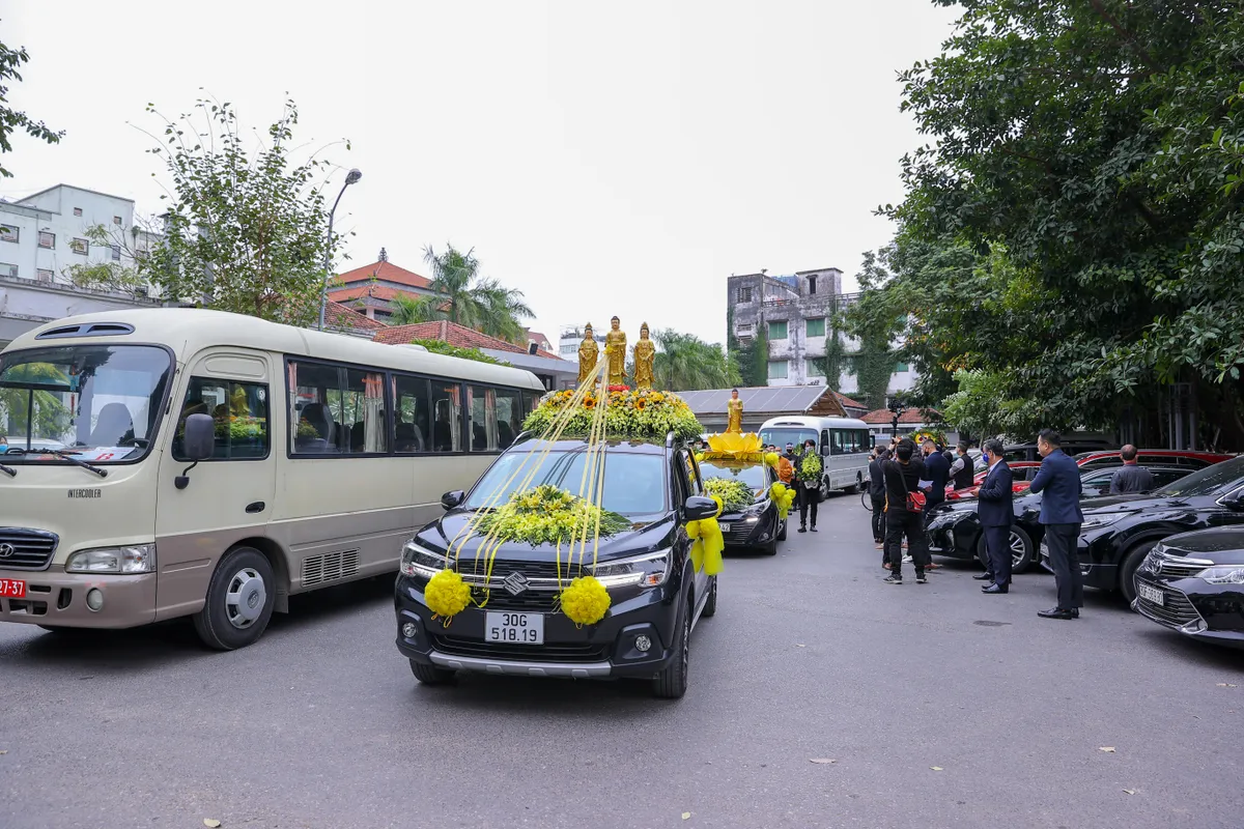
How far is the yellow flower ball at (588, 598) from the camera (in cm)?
497.7
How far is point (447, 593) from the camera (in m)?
5.102
